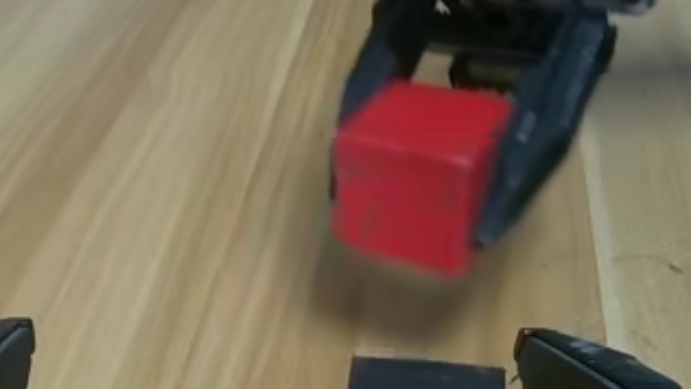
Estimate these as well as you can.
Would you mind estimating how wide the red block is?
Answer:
around 4.4 cm
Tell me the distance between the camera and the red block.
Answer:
around 23.4 cm
